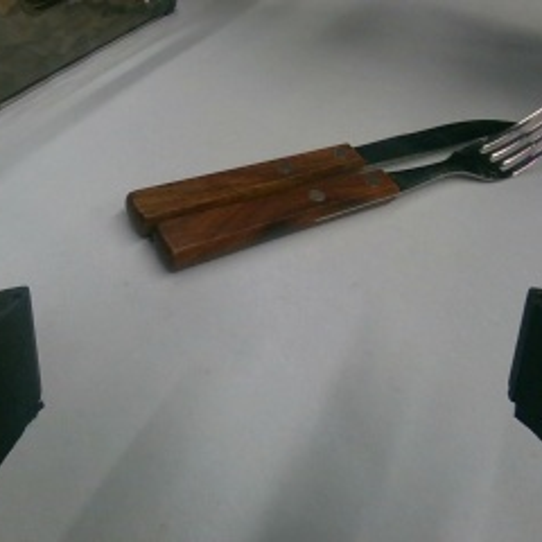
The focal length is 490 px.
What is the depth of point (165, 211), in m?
0.164
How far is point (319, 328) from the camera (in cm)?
15.7
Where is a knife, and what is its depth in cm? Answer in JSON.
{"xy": [163, 202], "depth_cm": 16.7}
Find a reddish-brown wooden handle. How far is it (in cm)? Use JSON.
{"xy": [199, 235], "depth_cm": 16.1}
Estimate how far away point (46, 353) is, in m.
0.139
